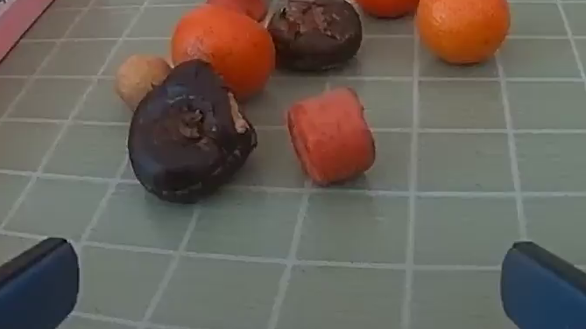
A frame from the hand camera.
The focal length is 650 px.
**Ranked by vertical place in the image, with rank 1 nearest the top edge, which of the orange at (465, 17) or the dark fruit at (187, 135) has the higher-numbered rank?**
The dark fruit

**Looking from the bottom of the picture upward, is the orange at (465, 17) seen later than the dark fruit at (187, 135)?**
Yes

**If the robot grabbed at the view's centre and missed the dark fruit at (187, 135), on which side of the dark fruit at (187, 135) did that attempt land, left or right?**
Right

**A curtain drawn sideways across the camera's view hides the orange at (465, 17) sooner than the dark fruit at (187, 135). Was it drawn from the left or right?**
Right

